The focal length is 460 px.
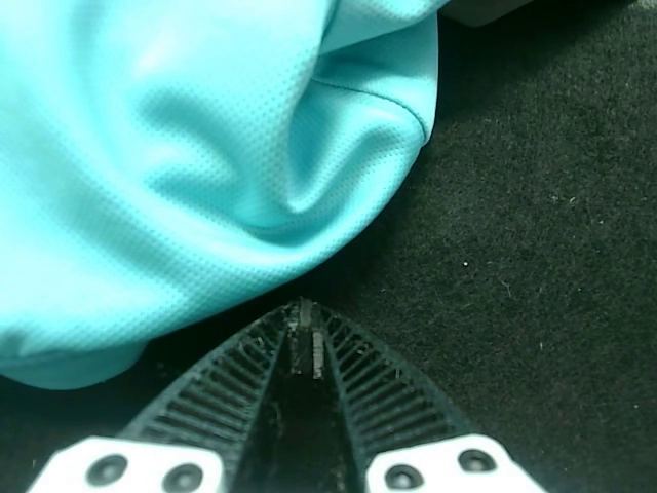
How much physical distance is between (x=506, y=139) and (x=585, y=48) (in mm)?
44

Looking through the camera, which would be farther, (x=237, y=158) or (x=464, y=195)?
(x=464, y=195)

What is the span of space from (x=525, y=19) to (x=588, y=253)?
84 millimetres

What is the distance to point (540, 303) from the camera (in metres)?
0.15

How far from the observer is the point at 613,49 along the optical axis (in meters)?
0.16

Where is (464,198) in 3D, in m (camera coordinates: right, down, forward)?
(0.047, -0.013, 0.153)

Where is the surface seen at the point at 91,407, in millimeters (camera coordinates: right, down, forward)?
(-70, 51, 142)

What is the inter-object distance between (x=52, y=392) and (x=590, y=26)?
0.704ft

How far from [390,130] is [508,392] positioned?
3.45 inches

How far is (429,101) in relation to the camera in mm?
134

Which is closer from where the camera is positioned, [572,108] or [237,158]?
[237,158]

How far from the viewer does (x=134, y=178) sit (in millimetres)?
117

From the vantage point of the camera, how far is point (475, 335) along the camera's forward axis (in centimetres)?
14.7

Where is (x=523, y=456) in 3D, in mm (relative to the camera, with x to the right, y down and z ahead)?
(60, 65, 141)

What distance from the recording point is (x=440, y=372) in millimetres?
145

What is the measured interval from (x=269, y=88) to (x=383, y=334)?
3.17 inches

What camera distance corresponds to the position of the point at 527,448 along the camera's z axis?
0.466 feet

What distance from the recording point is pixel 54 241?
121 mm

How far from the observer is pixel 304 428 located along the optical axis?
0.14 m

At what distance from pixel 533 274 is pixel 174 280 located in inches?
4.32

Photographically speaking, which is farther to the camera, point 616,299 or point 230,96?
point 616,299
